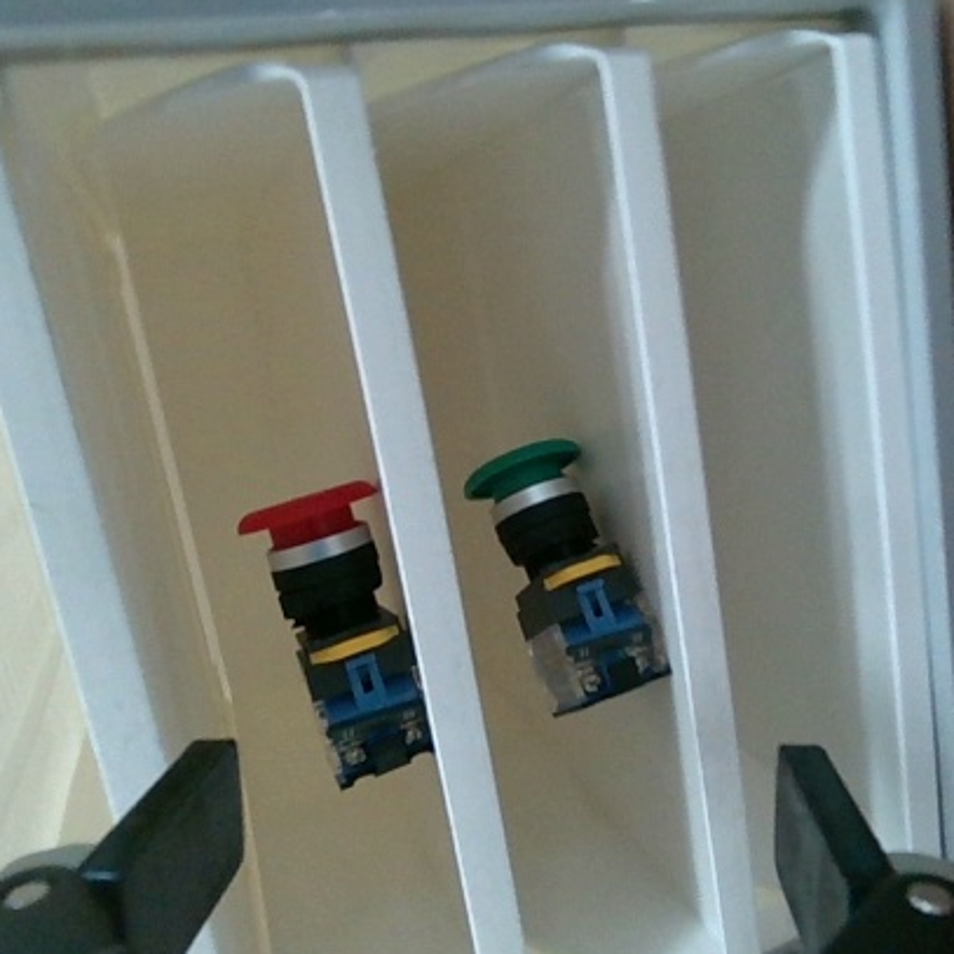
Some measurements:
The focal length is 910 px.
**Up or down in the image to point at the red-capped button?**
up

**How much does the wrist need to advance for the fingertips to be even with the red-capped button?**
9.4 cm

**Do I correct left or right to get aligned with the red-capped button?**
left

